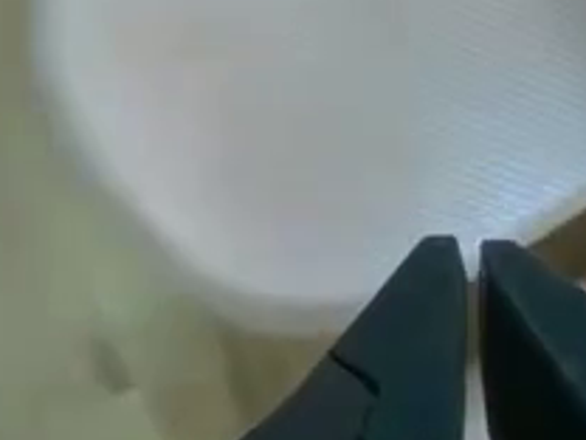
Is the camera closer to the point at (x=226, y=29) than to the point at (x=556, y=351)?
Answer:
No
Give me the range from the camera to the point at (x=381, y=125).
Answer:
The scene depth at the point at (x=381, y=125) is 19 centimetres.
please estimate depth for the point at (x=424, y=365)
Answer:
The point at (x=424, y=365) appears at a camera distance of 7 centimetres.
